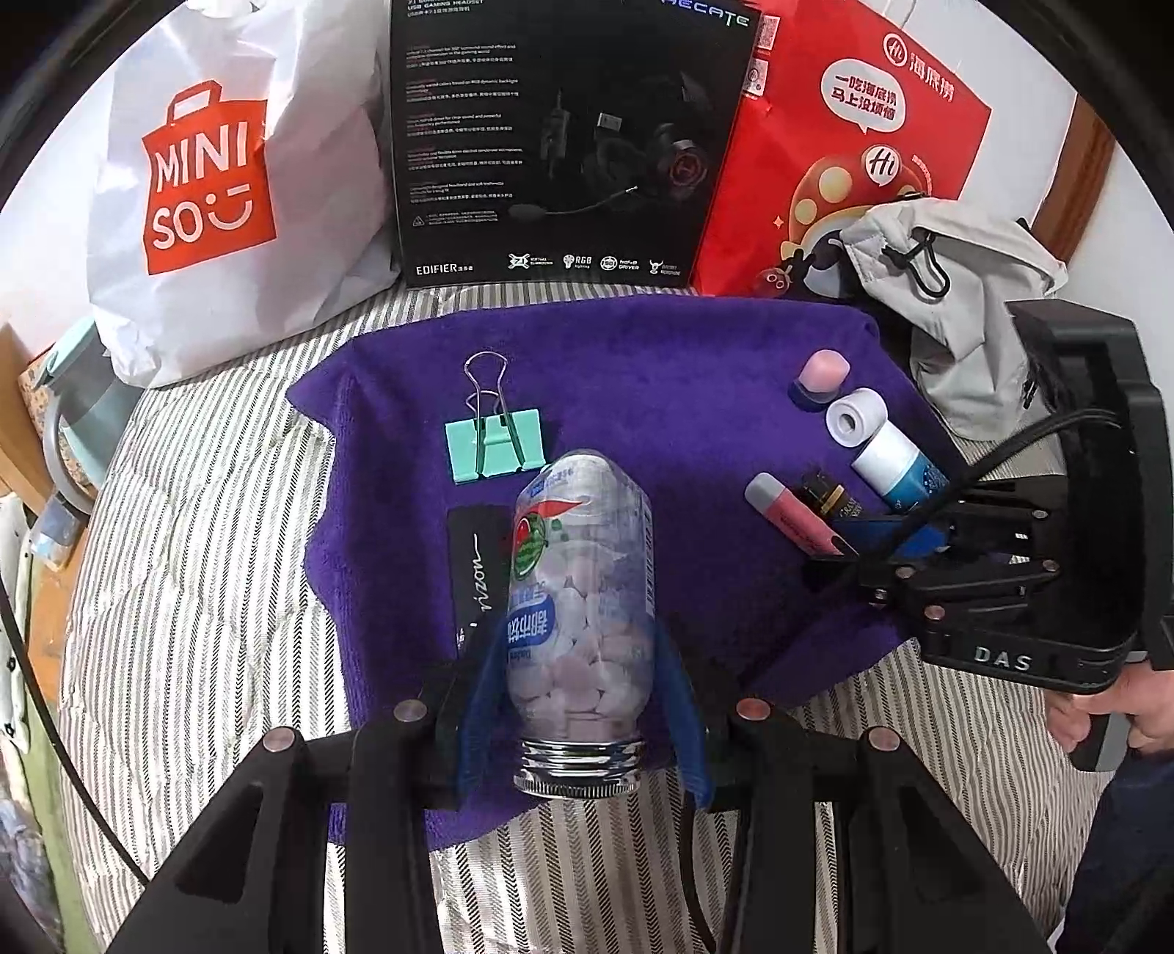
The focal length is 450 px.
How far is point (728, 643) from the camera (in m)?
0.170
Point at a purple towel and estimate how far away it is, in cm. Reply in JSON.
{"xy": [674, 385], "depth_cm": 24.3}
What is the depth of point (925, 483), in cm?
18.7
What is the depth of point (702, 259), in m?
0.291
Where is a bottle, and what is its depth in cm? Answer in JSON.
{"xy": [580, 614], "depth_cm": 9.9}
